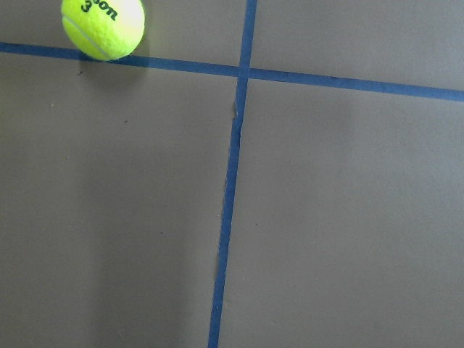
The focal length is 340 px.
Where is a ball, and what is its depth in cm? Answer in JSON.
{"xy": [105, 29], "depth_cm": 26.9}
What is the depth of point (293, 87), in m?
0.327
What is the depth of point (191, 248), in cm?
33.2
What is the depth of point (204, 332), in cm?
33.4
